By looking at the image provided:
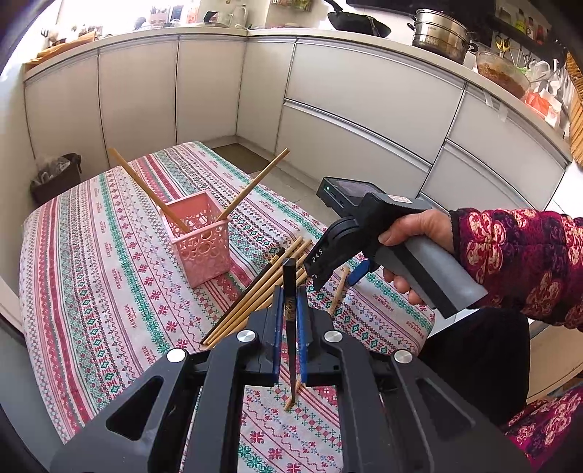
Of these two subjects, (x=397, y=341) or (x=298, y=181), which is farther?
(x=298, y=181)

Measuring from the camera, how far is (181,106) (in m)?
0.938

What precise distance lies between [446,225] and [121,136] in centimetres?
126.1

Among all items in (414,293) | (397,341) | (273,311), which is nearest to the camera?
(273,311)

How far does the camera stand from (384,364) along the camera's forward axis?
6.2cm

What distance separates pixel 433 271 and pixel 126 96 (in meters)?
1.241

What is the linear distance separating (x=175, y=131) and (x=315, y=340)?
4.283 ft

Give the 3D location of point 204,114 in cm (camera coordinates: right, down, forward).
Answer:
(-49.7, -71.1, 107.6)

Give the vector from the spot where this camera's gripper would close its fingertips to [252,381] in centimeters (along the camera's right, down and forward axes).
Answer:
(-1.2, 1.1, -7.0)

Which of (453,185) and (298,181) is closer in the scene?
(453,185)

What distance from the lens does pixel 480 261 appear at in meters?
0.133

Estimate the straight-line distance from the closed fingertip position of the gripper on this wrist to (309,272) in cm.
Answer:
14.6

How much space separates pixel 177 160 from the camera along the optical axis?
1.753 feet

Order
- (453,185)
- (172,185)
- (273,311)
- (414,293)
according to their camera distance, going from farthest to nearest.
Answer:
(453,185) > (172,185) > (414,293) > (273,311)

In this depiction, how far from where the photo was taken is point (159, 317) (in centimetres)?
25.3

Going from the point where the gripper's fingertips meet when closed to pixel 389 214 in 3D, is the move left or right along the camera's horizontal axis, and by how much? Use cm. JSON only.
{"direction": "right", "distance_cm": 8.9}

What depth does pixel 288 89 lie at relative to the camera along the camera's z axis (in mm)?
900

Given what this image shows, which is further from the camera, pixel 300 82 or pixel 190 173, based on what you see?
pixel 300 82

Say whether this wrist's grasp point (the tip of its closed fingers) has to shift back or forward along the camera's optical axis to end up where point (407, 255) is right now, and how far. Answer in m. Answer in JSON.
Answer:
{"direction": "forward", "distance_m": 0.051}

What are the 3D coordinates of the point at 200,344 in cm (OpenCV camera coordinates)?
(-11.3, 13.2, 24.2)

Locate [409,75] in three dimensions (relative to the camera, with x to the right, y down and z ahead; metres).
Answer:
(0.393, -0.544, 0.525)

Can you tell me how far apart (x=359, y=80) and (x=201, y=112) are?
34.11 inches

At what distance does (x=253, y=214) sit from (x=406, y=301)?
1.068 feet

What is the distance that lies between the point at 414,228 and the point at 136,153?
4.144 feet

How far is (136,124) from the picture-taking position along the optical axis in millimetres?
818

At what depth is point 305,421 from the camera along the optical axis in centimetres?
19.4

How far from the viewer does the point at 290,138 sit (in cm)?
104.0
